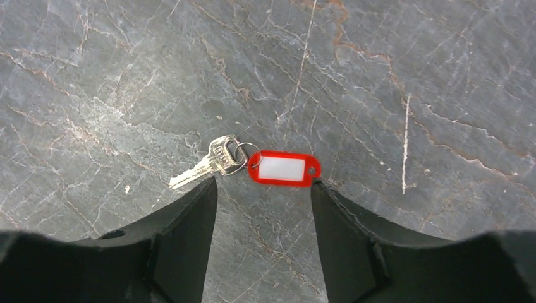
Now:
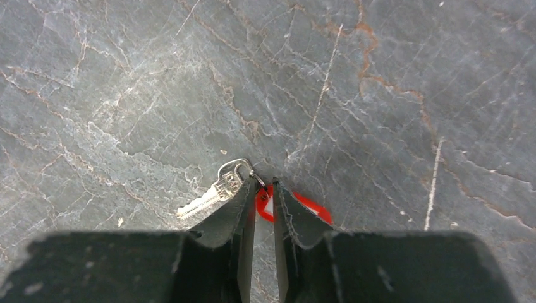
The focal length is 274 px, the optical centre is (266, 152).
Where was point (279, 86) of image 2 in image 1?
[265, 55]
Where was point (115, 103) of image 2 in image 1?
[118, 79]
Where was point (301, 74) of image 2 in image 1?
[283, 44]
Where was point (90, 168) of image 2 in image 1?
[97, 140]
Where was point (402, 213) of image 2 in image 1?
[381, 163]
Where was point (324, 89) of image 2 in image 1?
[305, 57]
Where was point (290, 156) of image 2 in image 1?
[279, 117]
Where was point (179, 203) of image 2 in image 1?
[182, 167]
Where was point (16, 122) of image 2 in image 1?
[24, 100]
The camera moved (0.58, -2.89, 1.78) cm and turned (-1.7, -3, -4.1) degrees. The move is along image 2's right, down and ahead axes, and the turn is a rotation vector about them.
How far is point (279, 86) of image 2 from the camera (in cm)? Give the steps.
Same point in image 1: (265, 55)
Lens distortion: small
Without the rotation = (265, 55) rotated by (1.7, 3, 4.1) degrees = (287, 46)
Parallax in y = 46 - 86 = -40 px
Pixels from centre = 46 - 152 = -106 px
Depth = (focal length * move down - pixels from centre * move ahead) / parallax = (274 * (-2.89) - (-106) * 1.78) / (-40) = (-791.86 - (-188.68)) / (-40) = -603.18 / (-40) = 15.1 cm
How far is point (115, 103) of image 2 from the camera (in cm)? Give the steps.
Same point in image 1: (118, 79)
Lens distortion: small
Without the rotation = (118, 79) rotated by (1.7, 3, 4.1) degrees = (141, 62)
Parallax in y = 62 - 103 = -41 px
Pixels from centre = 62 - 152 = -90 px
Depth = (focal length * move down - pixels from centre * move ahead) / parallax = (274 * (-2.89) - (-90) * 1.78) / (-41) = (-791.86 - (-160.2)) / (-41) = -631.66 / (-41) = 15.4 cm
